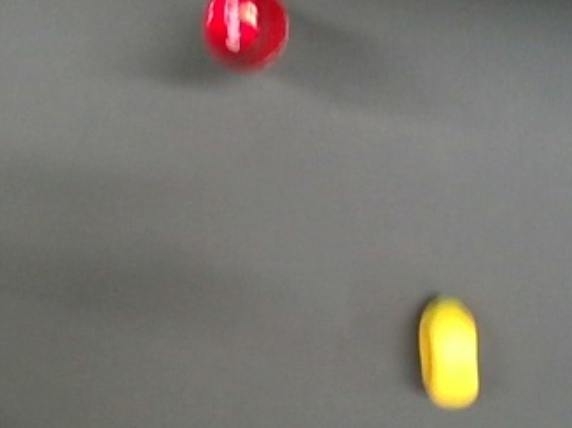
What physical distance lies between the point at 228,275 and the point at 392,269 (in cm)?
13.3

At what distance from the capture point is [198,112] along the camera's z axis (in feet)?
1.705

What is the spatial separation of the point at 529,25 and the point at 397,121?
0.386 ft

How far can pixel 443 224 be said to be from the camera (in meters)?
0.539

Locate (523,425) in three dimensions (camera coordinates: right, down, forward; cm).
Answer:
(20.5, 18.3, 57.9)

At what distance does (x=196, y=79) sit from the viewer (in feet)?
1.687

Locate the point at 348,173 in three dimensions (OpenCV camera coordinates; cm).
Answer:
(4.9, -3.1, 53.0)

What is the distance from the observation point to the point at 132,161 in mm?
528

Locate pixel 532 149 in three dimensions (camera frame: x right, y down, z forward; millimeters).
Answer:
(190, -50, 525)

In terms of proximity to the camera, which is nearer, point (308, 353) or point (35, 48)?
point (35, 48)

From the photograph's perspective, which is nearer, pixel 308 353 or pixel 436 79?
pixel 436 79

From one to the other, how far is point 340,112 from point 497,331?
0.734ft

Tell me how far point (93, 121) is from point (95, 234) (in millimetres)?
91

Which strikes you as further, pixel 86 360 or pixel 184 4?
pixel 86 360

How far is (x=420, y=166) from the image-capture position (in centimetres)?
52.9

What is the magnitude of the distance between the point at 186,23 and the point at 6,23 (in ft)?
0.448

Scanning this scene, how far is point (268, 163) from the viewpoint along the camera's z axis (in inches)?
20.80

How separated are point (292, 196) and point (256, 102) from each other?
79 millimetres

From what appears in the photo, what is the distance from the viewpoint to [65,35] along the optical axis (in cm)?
50.7

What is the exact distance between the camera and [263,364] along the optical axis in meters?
0.568

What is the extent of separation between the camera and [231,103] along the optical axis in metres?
0.518
